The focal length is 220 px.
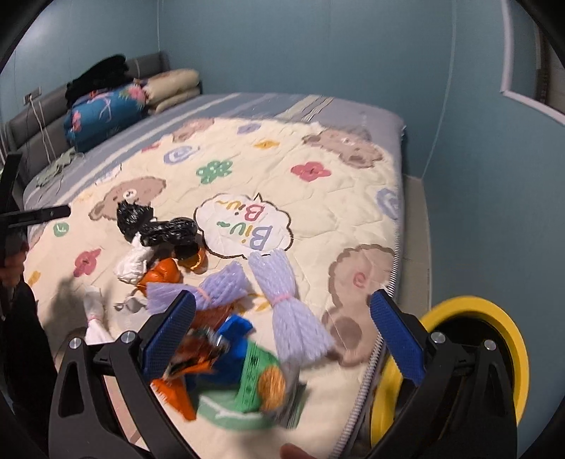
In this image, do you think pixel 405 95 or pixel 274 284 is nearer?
pixel 274 284

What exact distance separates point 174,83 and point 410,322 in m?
2.029

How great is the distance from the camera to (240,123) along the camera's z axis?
698mm

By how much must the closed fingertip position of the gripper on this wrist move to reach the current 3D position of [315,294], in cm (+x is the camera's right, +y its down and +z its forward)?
(3.9, 4.4, 12.9)

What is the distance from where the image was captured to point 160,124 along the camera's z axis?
104.3 cm

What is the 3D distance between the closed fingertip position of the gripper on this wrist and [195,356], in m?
0.100

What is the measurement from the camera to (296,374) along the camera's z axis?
0.148 metres

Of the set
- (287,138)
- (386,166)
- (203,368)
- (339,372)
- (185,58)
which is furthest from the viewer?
(185,58)

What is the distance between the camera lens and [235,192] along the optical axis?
426mm

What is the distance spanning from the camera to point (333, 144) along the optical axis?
545 millimetres

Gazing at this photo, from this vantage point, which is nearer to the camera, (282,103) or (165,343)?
(165,343)

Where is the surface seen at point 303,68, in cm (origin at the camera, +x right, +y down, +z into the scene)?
(14.8, -119.3, 128.5)

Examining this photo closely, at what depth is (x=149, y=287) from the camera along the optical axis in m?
0.202

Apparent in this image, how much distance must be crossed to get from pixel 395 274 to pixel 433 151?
1442 millimetres

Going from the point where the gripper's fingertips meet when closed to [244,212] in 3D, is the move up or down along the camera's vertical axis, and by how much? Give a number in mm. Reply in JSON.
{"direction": "up", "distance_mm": 67}

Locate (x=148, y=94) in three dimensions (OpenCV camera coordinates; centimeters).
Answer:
(-102.4, -102.7, 117.3)

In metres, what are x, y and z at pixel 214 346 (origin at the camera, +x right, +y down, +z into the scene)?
(-0.057, 0.096, 0.153)

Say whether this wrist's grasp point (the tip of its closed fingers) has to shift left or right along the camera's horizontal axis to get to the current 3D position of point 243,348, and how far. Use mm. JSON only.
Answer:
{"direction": "left", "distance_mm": 43}

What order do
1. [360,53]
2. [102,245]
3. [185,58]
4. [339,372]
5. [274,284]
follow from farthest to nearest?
[185,58]
[360,53]
[102,245]
[274,284]
[339,372]

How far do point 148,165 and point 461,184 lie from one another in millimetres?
1229

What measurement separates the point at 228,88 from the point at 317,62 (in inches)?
33.30

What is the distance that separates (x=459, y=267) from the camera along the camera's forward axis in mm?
591

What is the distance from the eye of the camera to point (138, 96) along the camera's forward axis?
107.8cm

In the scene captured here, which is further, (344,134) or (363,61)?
(363,61)

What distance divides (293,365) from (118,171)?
74.6cm

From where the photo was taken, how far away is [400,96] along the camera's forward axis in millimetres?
1123

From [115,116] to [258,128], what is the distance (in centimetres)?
118.8
